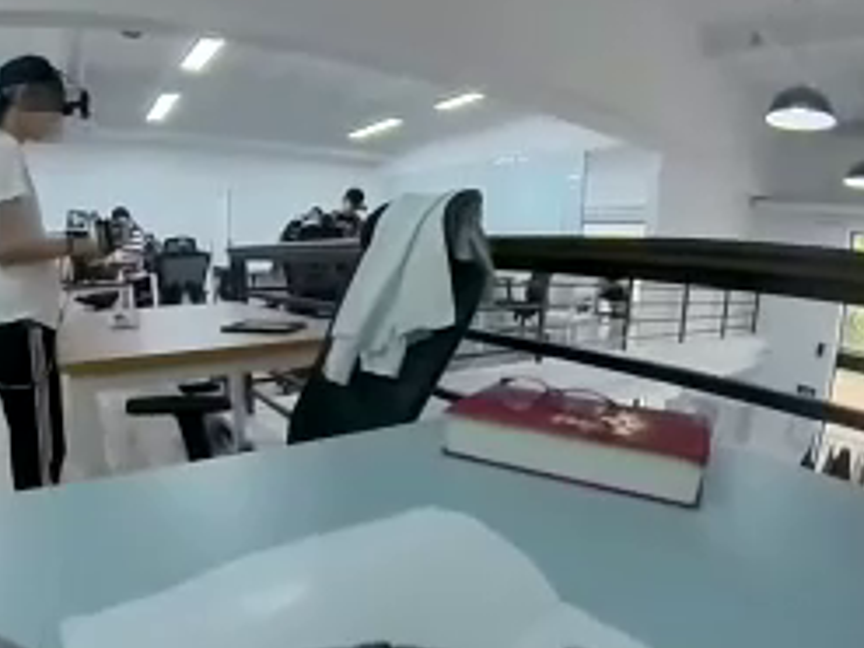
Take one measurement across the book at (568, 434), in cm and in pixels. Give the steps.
Real size: about 27.0 cm
Opposite edges: (448, 410), (705, 463)
Size in the image = sqrt((705 - 448)^2 + (463 - 410)^2) = 262 px
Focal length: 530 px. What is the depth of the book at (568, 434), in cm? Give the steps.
Depth = focal length * real size / size in the image = 530 * 27.0 / 262 = 54.6 cm
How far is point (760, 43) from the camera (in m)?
3.83
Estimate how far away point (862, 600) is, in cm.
29.9
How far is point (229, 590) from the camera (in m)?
0.33
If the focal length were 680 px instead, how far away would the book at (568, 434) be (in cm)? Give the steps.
Depth = focal length * real size / size in the image = 680 * 27.0 / 262 = 70.1 cm
